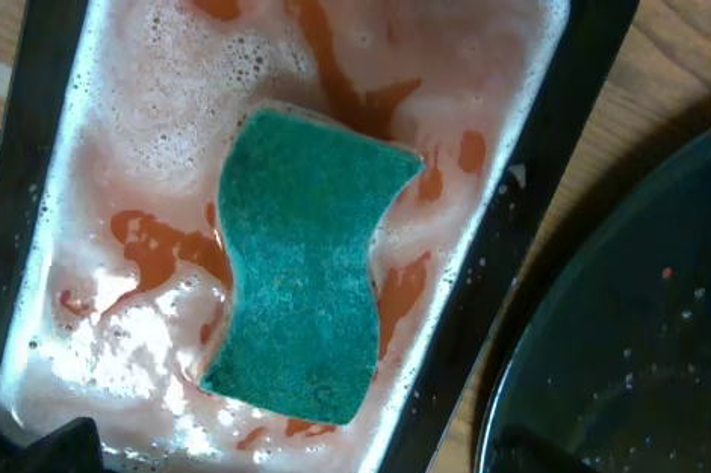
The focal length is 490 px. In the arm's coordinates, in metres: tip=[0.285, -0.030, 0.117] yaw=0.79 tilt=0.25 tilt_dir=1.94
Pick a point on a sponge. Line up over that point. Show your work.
Sponge: pixel (306, 280)
Where the gripper would land: (268, 309)
Gap right in the picture ≈ 0.013 m
Gap up in the picture ≈ 0.011 m
Picture right, in the arm's axes = (cos(yaw), sin(yaw)) = (cos(0.79), sin(0.79)) = (0.704, 0.710)
Picture up, in the arm's axes = (-sin(yaw), cos(yaw)) = (-0.710, 0.704)
Move = gap right × picture right + gap up × picture up = 0.013 × (0.704, 0.710) + 0.011 × (-0.710, 0.704) = (0.001, 0.017) m
Target = tip + move = (0.285, -0.030) + (0.001, 0.017) = (0.286, -0.013) m
Distance to move = √(0.001² + 0.017²) = 0.017 m
Lined up before the move (within 0.02 m)? 0.017 < 0.02, so yes
